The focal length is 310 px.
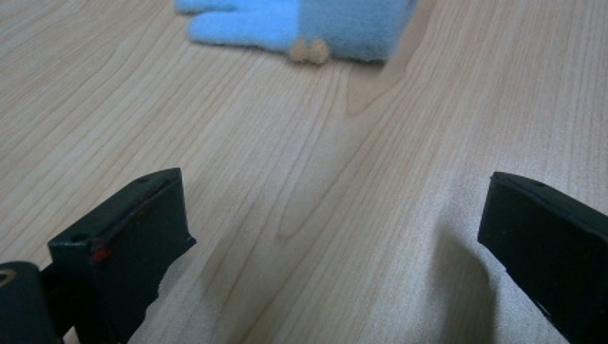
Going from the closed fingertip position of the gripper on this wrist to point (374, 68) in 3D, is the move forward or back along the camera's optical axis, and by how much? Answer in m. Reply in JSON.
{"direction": "forward", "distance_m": 0.030}

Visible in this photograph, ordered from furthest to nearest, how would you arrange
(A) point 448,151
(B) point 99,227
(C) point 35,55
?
(C) point 35,55 → (A) point 448,151 → (B) point 99,227

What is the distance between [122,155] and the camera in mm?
131

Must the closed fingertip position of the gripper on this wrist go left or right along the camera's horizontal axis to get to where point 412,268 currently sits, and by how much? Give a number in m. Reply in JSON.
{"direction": "right", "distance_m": 0.025}

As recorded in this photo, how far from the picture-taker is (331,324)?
94 mm

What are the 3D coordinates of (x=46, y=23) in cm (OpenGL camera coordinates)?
(-15.1, 8.7, -18.2)

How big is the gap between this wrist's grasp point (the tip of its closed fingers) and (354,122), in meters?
0.034

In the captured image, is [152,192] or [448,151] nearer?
[152,192]

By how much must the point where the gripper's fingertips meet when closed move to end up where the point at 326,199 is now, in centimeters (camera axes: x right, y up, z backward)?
(-0.2, -0.3, 0.0)

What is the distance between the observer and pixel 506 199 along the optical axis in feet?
0.248

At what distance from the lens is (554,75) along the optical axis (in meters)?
0.134

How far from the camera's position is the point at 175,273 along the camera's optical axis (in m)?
0.105

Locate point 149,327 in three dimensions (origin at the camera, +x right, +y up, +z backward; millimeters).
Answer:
(-49, -49, -97)

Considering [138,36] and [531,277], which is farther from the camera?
[138,36]

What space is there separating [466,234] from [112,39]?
7.72 inches

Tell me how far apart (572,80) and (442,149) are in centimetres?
6.9

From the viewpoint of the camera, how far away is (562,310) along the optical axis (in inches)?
2.51

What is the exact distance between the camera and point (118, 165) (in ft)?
0.421

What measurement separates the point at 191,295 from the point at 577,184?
0.139m

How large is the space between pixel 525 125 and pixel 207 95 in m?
0.136

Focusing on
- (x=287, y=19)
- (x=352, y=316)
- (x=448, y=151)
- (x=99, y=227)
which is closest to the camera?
(x=99, y=227)

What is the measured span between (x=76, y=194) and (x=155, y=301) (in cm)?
5.8

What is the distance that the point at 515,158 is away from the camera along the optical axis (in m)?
0.116

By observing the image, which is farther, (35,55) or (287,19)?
(35,55)

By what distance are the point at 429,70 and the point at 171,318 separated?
142 mm

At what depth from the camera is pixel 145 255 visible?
0.072 meters

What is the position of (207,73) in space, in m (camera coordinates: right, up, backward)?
(-0.047, 0.048, -0.150)
